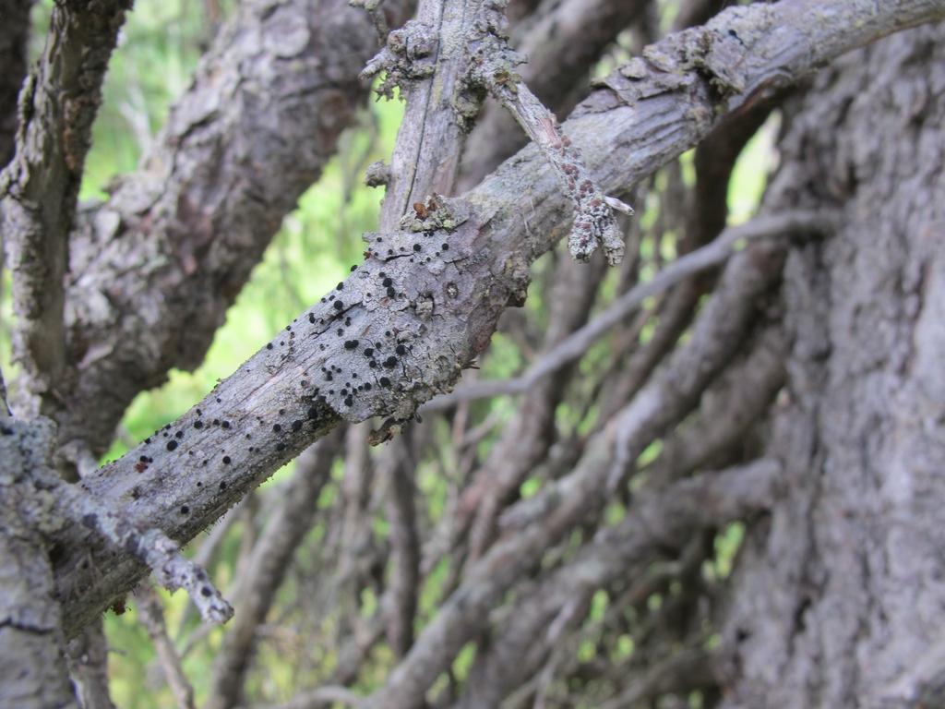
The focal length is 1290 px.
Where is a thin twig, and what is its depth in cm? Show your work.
Location: (638, 297)
Opposite edges: (423, 410), (828, 214)
Size in the image = sqrt((828 - 423)^2 + (410 - 214)^2) = 450 px
True size: about 8.0 cm
Distance from the camera = focal length * true size / size in the image = 1290 * 8.0 / 450 = 22.9 cm
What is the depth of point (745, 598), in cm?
24.7
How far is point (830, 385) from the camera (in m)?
0.225
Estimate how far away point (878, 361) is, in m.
0.214
